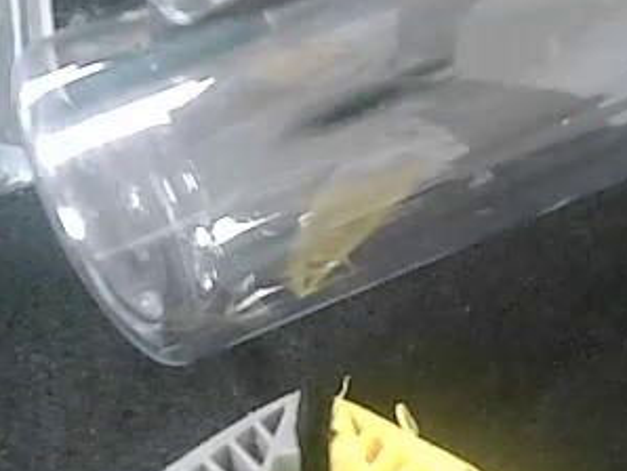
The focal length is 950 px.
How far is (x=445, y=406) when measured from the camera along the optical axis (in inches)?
5.59

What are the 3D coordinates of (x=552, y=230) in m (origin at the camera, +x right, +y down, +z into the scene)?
(0.036, -0.001, 0.142)

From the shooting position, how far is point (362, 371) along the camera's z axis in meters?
0.144

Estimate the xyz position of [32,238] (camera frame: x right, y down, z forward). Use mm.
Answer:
(-43, 1, 153)

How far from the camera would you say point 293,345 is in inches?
5.73

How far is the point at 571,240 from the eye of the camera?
142 mm

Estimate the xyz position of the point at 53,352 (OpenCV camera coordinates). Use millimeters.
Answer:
(-39, 18, 150)

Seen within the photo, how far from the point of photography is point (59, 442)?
148mm

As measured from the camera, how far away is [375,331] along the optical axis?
0.144 meters

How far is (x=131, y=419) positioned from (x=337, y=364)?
3.2 centimetres

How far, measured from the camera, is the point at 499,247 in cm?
14.3

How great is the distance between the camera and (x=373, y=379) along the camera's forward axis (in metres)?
0.144

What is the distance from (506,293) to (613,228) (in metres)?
0.019

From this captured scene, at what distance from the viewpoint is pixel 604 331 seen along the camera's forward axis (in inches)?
5.51
